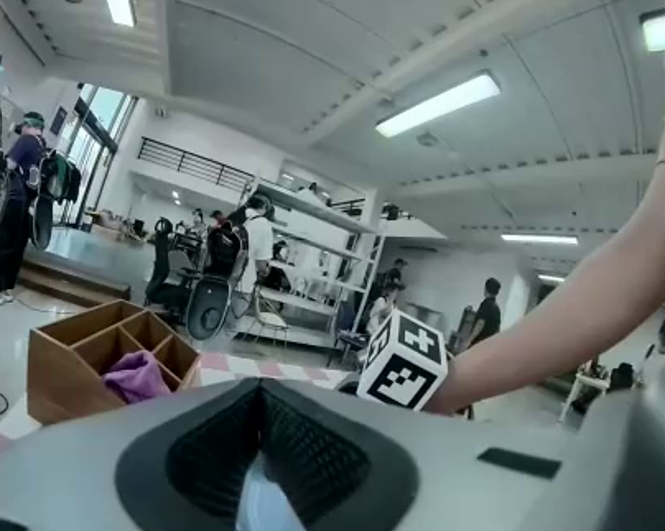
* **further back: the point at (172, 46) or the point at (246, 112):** The point at (246, 112).
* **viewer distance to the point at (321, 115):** 9.0 feet.
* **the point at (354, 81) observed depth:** 6.8 feet.
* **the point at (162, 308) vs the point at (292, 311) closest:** The point at (162, 308).
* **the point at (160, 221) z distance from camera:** 6.3 feet.
